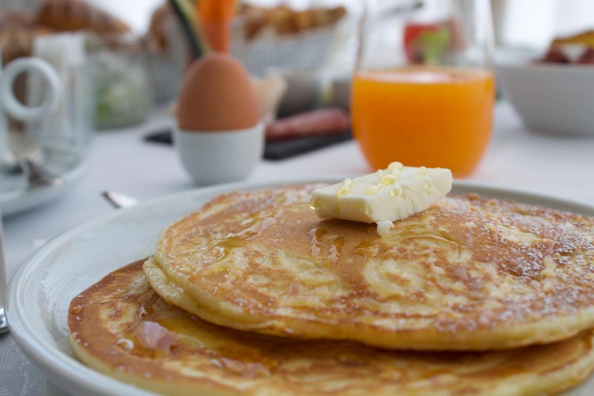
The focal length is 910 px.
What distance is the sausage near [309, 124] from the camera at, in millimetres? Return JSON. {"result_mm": 623}
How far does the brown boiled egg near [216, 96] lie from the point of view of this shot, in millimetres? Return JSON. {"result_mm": 499}
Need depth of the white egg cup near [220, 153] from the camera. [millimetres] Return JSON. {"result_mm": 504}
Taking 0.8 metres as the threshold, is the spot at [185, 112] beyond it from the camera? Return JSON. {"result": false}
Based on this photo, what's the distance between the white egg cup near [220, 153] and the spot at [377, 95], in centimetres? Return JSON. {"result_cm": 9.3}
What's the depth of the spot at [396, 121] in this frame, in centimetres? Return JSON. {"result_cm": 50.0}
